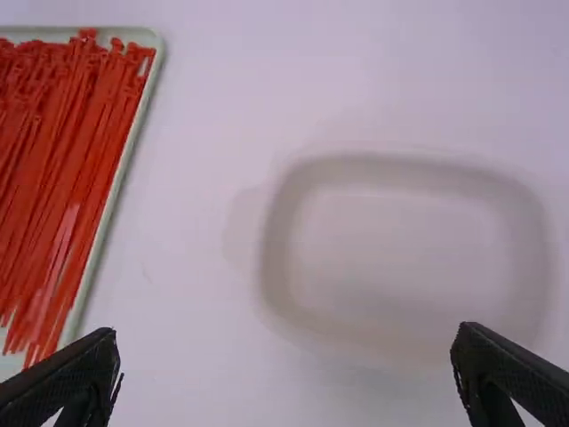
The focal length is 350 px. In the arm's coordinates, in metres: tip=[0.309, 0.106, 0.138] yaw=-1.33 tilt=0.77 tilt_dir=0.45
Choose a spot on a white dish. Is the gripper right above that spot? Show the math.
White dish: pixel (400, 258)
Going straight down, the gripper lands at: (334, 333)
Offset right in the picture ≈ 0.051 m
Offset up in the picture ≈ 0.052 m
Picture right, in the arm's axes = (cos(yaw), sin(yaw)) = (cos(-1.33), sin(-1.33)) = (0.238, -0.971)
Picture up, in the arm's axes = (-sin(yaw), cos(yaw)) = (0.971, 0.238)
Move = offset right × picture right + offset up × picture up = 0.051 × (0.238, -0.971) + 0.052 × (0.971, 0.238) = (0.063, -0.037) m
Target = tip + move = (0.309, 0.106) + (0.063, -0.037) = (0.372, 0.069) m
Length of the move = √(0.063² + (-0.037)²) = 0.073 m
Lined up (within 0.02 m)? 0.073 ≥ 0.02, so no
